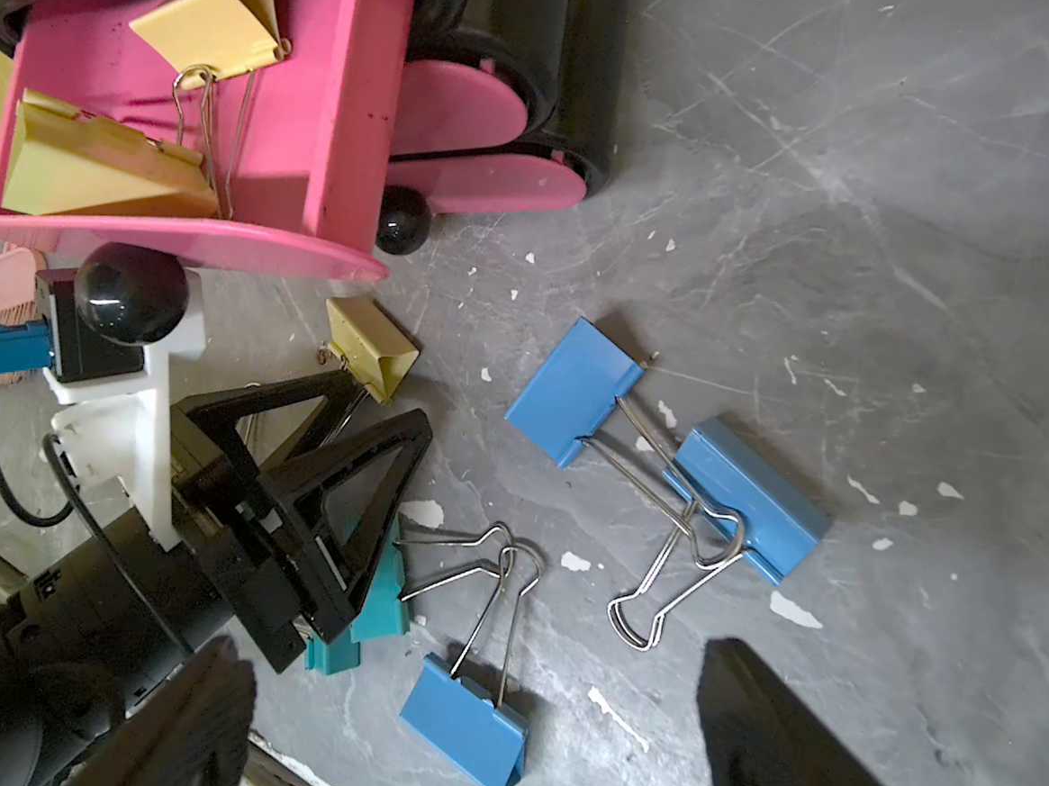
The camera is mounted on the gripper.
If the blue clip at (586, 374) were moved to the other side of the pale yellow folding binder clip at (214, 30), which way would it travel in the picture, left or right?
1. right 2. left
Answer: 2.
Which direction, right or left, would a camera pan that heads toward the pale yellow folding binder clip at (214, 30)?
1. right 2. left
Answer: 2.
